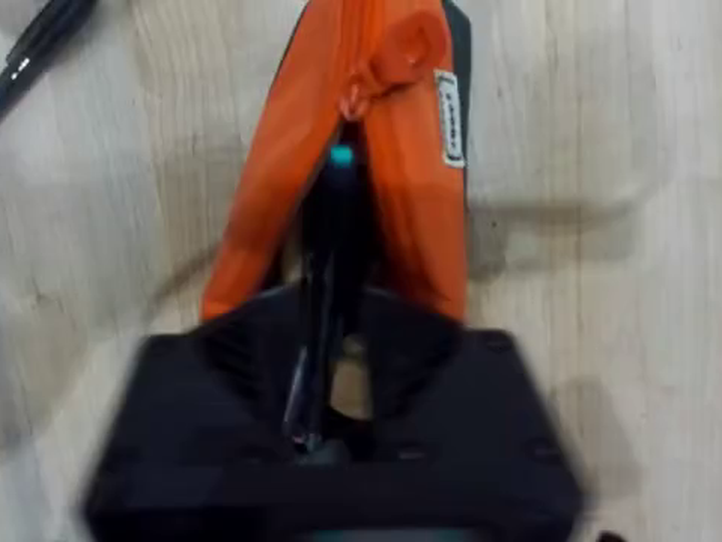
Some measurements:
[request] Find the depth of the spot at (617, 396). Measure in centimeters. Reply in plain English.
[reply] Looking through the camera, the spot at (617, 396) is about 28.2 cm away.
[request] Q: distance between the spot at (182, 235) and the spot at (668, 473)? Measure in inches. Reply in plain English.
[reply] The real-world distance between the spot at (182, 235) and the spot at (668, 473) is approximately 10.7 in.
